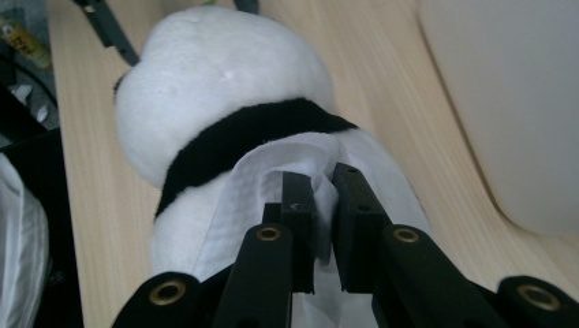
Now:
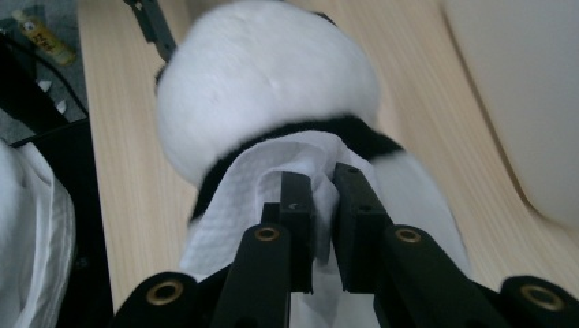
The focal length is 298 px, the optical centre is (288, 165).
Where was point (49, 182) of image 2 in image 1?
[19, 194]
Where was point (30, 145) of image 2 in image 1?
[1, 156]
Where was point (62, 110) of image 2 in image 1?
[42, 116]
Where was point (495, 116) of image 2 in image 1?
[469, 127]
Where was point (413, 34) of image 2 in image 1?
[390, 44]
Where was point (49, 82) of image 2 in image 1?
[30, 87]
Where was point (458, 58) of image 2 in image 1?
[434, 67]
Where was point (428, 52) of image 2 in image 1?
[404, 62]
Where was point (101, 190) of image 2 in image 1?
[73, 205]
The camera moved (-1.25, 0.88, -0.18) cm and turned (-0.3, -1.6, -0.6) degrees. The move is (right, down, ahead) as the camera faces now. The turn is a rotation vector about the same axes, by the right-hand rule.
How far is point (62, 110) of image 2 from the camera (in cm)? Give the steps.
Match in image 1: (42, 116)
Lens distortion: small
Without the rotation = (42, 116) rotated by (0.3, 1.6, 0.6) degrees = (56, 113)
Parallax in x = 56 - 62 = -6 px, too small to triangulate
Depth ≈ 101.6 cm
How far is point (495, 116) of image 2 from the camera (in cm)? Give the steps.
Match in image 1: (469, 127)
Lens distortion: small
Without the rotation = (469, 127) rotated by (0.3, 1.6, 0.6) degrees = (481, 127)
Parallax in x = 481 - 495 = -14 px
Pixels from centre = 481 - 288 = 193 px
Depth = (focal length × move right - pixels from centre × move ahead) / parallax = (298 × (-1.25) - 193 × (-0.18)) / (-14) = (-372.5 - (-34.74)) / (-14) = -337.76 / (-14) = 24.1 cm
